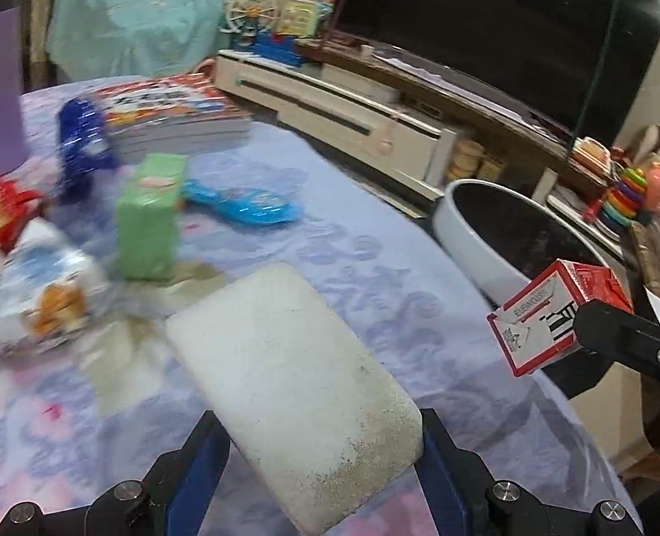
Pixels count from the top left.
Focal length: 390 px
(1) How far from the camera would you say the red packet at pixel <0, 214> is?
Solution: I'd say 15.8 cm.
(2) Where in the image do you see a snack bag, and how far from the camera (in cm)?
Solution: <29, 296>, 13.6 cm
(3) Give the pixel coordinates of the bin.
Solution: <510, 233>
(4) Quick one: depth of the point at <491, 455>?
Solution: 17.1 cm, roughly.
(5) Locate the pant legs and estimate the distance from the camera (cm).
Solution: I can't tell, because I don't see any pant legs.
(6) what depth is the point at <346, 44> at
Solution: About 141.1 cm from the camera.
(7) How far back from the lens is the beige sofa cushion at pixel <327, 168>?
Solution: This image doesn't seem to have a beige sofa cushion in it.
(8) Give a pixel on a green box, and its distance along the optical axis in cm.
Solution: <151, 214>, 18.5 cm
